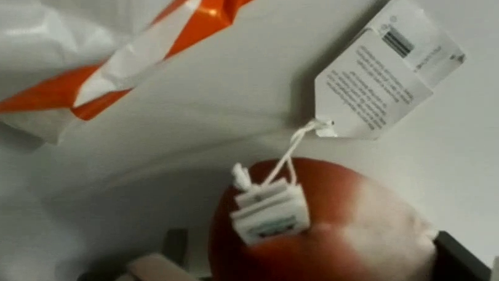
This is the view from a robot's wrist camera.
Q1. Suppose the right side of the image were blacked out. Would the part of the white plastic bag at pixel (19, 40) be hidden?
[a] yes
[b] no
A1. b

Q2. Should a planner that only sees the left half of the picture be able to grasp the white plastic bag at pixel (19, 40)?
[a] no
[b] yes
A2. b

